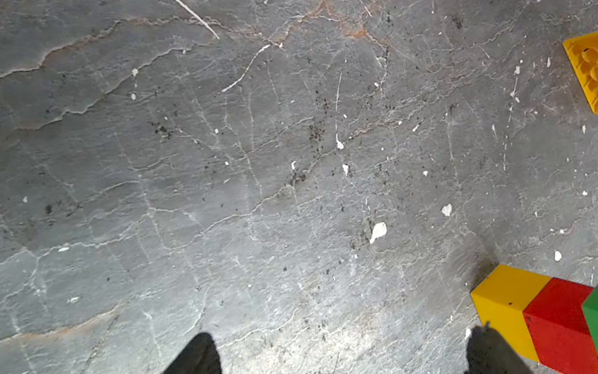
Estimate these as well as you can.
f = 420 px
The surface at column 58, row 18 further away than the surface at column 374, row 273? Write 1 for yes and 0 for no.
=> 0
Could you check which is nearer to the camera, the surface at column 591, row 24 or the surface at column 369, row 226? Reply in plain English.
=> The surface at column 369, row 226 is closest.
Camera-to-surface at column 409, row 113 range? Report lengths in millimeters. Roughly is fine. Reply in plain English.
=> The surface at column 409, row 113 sits about 242 millimeters away.
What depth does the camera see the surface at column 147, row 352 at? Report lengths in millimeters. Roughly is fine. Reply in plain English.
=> Depth: 194 millimeters.
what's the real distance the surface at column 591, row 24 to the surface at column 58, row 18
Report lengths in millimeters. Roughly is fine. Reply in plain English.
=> Just about 372 millimeters.
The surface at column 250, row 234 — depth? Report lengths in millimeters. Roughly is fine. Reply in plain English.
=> Depth: 208 millimeters.
